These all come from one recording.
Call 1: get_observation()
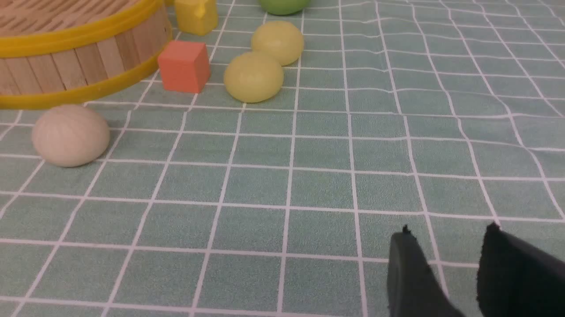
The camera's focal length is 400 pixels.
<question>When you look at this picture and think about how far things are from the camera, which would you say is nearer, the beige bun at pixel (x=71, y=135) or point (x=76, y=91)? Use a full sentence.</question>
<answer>Looking at the beige bun at pixel (x=71, y=135) and point (x=76, y=91), what sits nearer the lens is the beige bun at pixel (x=71, y=135).</answer>
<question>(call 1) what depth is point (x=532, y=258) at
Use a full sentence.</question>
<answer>The distance from the camera to point (x=532, y=258) is 9.1 cm.</answer>
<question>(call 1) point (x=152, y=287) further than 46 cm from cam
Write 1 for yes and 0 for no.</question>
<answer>0</answer>
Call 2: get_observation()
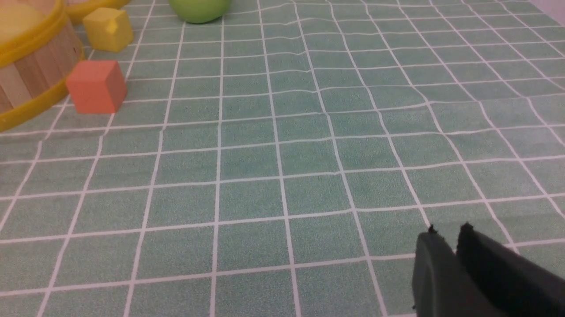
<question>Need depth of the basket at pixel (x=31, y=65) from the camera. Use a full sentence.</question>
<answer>Measured from the camera, the basket at pixel (x=31, y=65) is 35.8 cm away.</answer>
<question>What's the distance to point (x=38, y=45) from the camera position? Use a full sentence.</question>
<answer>The estimated depth of point (x=38, y=45) from the camera is 36.0 cm.</answer>
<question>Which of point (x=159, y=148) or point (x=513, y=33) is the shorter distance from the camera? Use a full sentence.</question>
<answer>Of the two, point (x=159, y=148) and point (x=513, y=33), the one nearest the camera is point (x=159, y=148).</answer>
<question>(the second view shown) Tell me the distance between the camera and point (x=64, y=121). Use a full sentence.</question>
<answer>Point (x=64, y=121) lies at roughly 37.2 cm from the camera.</answer>
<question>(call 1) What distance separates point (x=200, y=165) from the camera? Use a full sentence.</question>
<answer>Measured from the camera, point (x=200, y=165) is 32.5 cm away.</answer>
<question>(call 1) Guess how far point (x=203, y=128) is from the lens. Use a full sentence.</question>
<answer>Point (x=203, y=128) appears at a camera distance of 35.9 cm.</answer>
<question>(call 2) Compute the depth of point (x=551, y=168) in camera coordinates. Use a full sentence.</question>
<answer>The camera's distance to point (x=551, y=168) comes out to 30.7 cm.</answer>
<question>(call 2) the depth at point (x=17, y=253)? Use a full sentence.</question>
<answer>The camera is separated from point (x=17, y=253) by 26.8 cm.</answer>
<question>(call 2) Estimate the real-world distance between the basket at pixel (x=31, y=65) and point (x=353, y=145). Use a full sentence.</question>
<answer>Measured in 3D, the distance from the basket at pixel (x=31, y=65) to point (x=353, y=145) is 29.4 cm.</answer>
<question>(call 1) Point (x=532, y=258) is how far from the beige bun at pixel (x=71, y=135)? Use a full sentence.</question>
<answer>Measured in 3D, the distance from the beige bun at pixel (x=71, y=135) to point (x=532, y=258) is 31.3 cm.</answer>
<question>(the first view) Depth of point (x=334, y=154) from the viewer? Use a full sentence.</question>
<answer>Along the camera's viewing axis, point (x=334, y=154) is 33.0 cm out.</answer>
